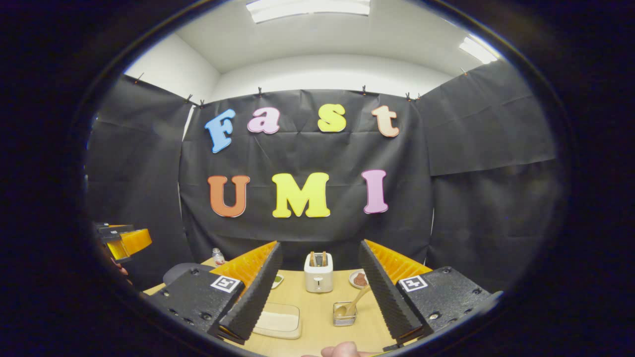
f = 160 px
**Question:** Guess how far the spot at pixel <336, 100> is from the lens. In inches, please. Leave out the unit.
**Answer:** 44.8

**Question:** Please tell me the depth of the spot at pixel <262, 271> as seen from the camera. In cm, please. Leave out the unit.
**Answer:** 9.0

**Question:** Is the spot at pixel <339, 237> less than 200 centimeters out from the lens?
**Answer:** yes

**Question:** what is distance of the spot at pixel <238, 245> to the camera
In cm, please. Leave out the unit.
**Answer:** 88.8

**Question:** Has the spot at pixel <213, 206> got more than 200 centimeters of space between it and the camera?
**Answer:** no

